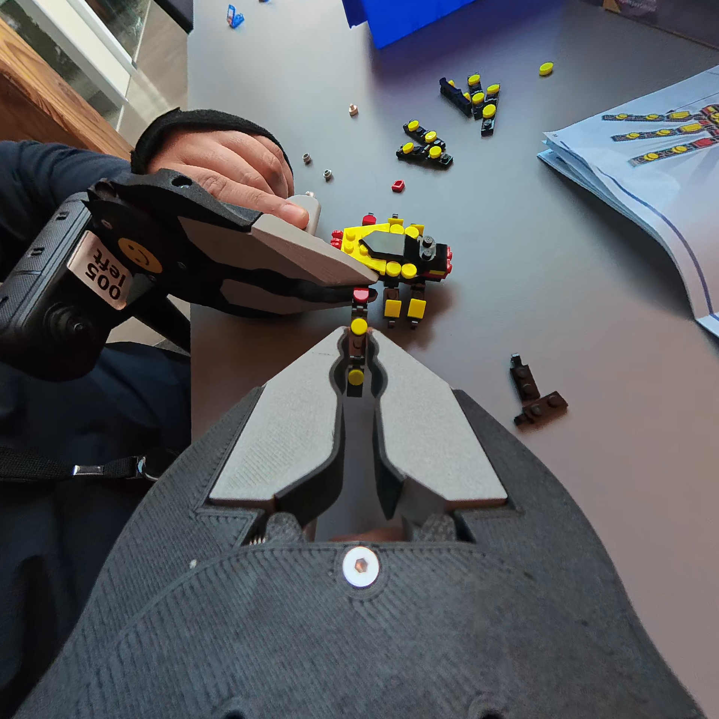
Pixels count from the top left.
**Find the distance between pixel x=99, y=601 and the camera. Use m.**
0.049 metres.

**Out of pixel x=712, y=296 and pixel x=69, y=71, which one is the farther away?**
Pixel x=69, y=71.

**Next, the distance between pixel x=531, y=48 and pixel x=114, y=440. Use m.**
0.427 metres.

